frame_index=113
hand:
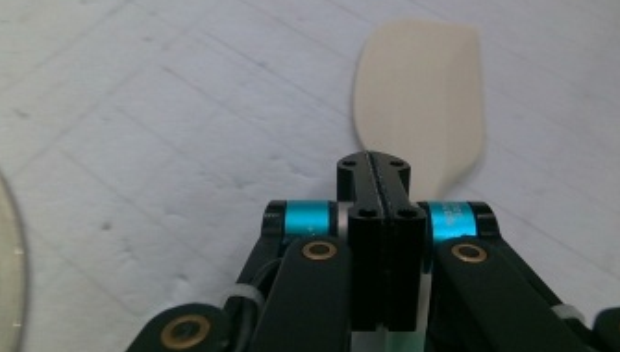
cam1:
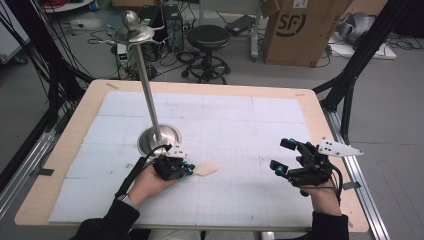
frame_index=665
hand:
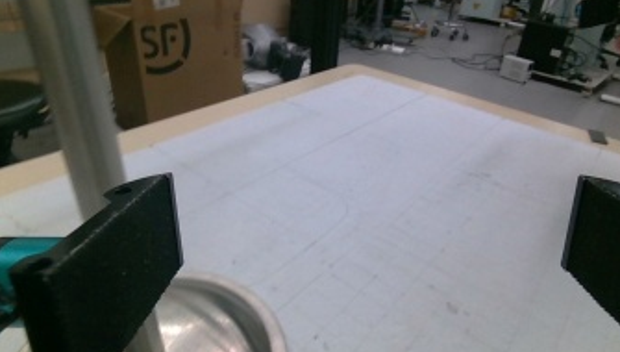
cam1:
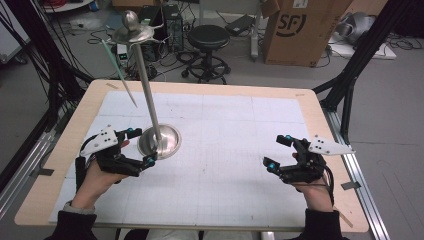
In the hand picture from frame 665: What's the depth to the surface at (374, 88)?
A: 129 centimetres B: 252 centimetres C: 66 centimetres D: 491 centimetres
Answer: C
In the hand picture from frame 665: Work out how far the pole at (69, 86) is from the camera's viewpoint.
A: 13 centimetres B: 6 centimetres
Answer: A
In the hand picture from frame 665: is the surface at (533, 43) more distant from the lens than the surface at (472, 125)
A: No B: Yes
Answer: B
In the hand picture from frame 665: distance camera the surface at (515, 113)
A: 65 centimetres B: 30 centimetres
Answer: A
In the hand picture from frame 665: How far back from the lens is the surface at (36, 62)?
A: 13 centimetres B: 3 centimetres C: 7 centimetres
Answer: A
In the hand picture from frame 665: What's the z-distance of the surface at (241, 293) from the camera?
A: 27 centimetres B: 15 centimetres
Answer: A
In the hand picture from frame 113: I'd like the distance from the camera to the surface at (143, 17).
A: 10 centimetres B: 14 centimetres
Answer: B
